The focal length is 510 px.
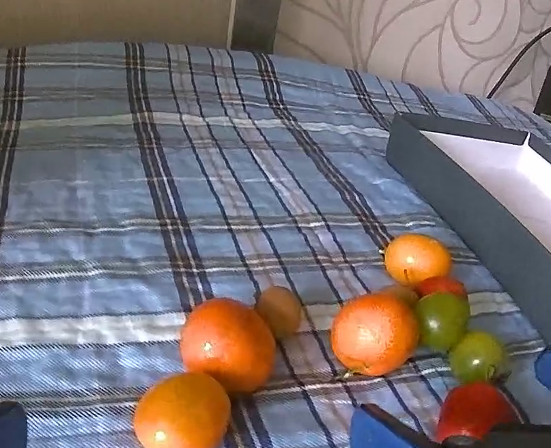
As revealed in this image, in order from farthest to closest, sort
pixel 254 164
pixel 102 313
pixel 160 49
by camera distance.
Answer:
pixel 160 49 → pixel 254 164 → pixel 102 313

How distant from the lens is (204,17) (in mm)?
568

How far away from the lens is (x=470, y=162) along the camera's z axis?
17.69 inches

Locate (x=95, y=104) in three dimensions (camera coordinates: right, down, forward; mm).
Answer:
(-146, -103, 400)

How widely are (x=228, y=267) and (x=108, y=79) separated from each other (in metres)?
0.247

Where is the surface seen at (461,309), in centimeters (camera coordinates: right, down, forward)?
(9.0, 3.8, 23.0)

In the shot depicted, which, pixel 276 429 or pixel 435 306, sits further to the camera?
pixel 435 306

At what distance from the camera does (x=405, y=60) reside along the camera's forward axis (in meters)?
0.735

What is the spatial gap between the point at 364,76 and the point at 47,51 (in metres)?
0.333

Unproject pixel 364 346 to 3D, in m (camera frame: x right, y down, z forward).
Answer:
(0.039, 0.051, 0.211)

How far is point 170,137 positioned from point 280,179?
93 millimetres

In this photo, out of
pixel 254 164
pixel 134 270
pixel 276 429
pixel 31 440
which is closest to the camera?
pixel 31 440

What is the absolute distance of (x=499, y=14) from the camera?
72.4 centimetres

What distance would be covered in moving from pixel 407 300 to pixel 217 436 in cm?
11.8

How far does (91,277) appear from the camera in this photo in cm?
24.1

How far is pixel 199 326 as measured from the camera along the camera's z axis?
192 millimetres

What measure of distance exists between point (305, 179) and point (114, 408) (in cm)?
22.5

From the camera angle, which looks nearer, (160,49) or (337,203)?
(337,203)

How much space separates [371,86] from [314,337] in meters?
0.383

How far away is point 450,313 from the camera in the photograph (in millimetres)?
227

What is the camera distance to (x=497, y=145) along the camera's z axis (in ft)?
1.507

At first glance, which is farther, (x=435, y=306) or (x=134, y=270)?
(x=134, y=270)

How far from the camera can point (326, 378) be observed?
0.219 m
